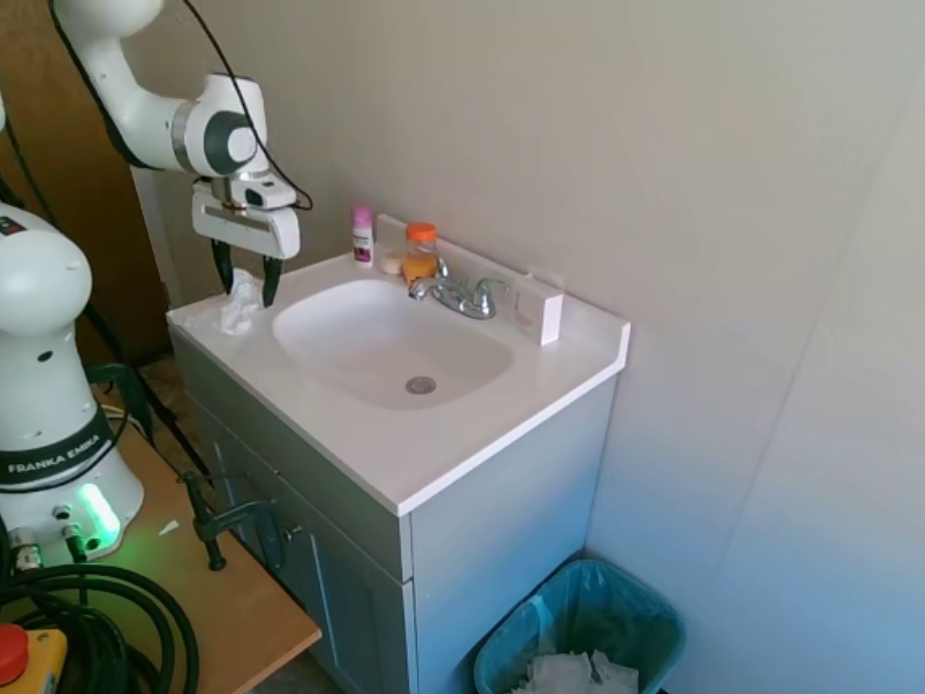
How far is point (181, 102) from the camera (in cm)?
85.0
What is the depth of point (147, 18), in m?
0.684
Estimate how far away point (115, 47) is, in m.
0.779
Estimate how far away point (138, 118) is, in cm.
84.0
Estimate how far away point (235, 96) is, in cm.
88.8
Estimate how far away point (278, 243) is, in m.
0.983
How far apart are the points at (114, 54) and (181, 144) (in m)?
0.120
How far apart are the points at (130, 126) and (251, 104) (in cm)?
16.6
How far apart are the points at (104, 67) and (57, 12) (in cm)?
7.5
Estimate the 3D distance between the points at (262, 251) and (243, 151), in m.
0.174
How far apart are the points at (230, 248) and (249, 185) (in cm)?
15.6
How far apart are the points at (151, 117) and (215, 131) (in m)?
0.089
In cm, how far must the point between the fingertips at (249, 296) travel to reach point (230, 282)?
4.3
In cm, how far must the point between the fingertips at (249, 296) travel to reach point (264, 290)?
5.4
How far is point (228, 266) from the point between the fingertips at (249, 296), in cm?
6.1
